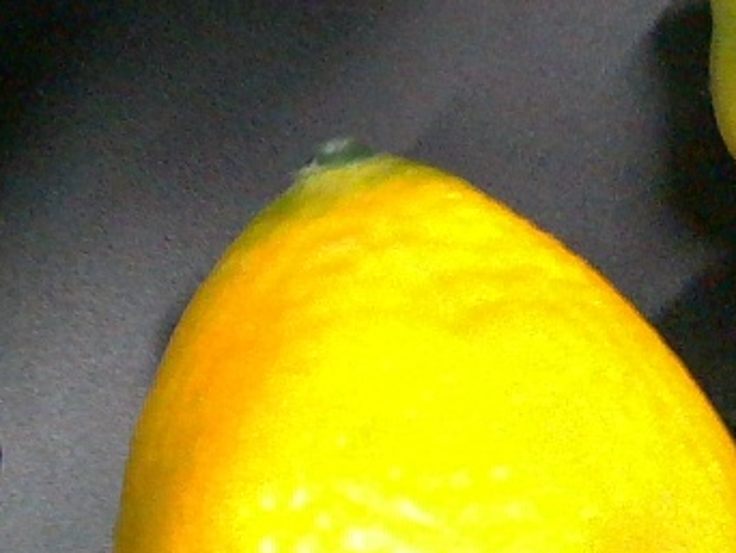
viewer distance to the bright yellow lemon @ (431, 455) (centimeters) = 6.4
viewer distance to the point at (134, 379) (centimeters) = 12.7
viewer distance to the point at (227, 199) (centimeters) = 12.4
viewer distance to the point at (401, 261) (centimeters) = 7.3
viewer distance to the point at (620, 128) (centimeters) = 12.0
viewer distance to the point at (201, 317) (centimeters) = 8.3
